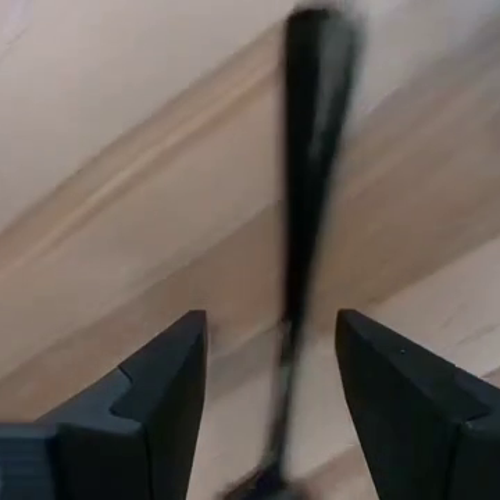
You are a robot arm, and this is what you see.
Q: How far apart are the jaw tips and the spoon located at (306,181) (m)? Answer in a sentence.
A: The distance separating the spoon located at (306,181) from the fingertips is 0.037 m.
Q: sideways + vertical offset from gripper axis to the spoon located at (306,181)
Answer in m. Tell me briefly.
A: Shift 0.006 m to the right and 0.035 m up.
